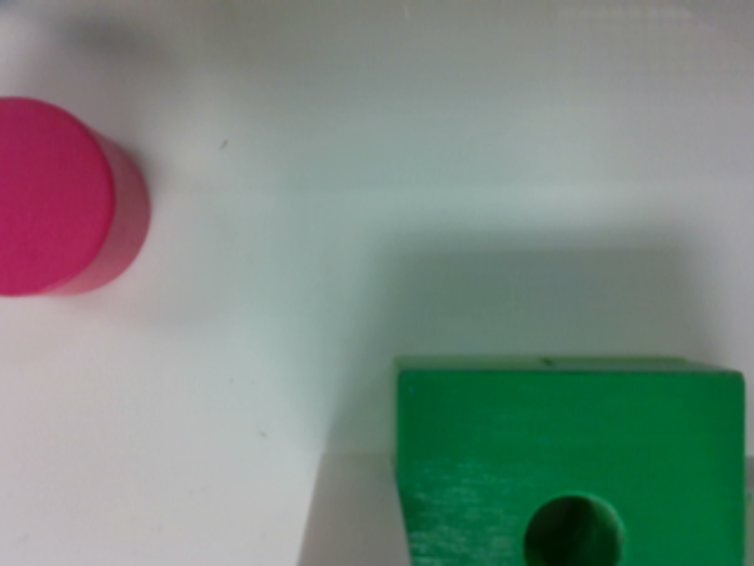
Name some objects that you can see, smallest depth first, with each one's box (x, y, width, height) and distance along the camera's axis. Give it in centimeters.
green block: [398, 358, 347, 208], 12.0 cm
pink cylinder: [0, 99, 151, 198], 12.4 cm

